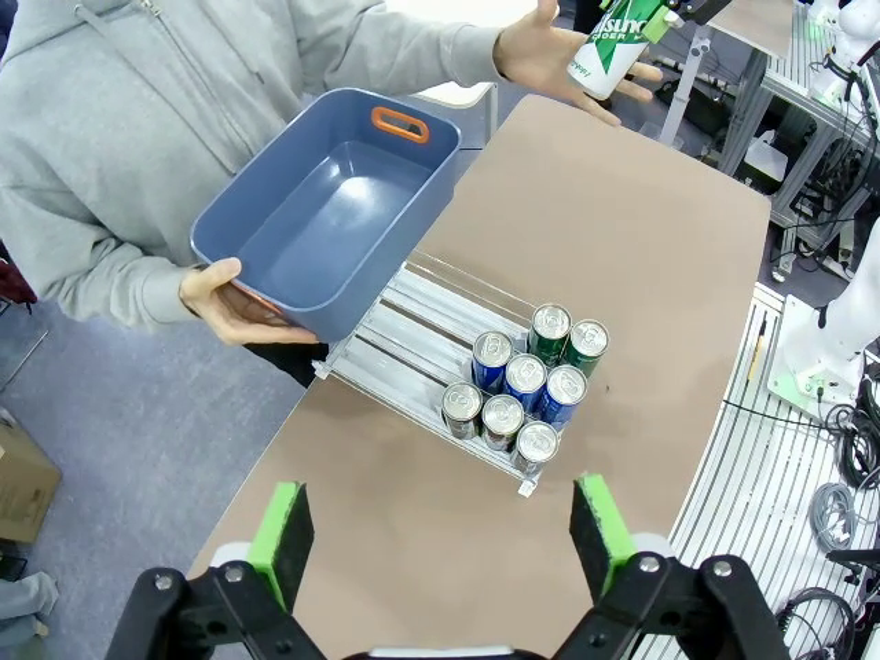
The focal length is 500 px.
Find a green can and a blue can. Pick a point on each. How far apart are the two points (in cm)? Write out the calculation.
Green can: pixel (552, 322), depth ≈ 63.2 cm
Blue can: pixel (564, 395), depth ≈ 58.9 cm
Gap across the image ≈ 9.0 cm
Depth gap = 63.2 − 58.9 = 4.3 cm
Straight-line distance = √(gap across the image² + depth gap²) = √(9.0² + 4.3²) = 10.0 cm
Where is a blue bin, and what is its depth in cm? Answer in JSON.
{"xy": [332, 206], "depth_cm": 62.2}
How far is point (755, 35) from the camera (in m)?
1.153
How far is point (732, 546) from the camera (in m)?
0.731
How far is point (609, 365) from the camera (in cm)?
75.1
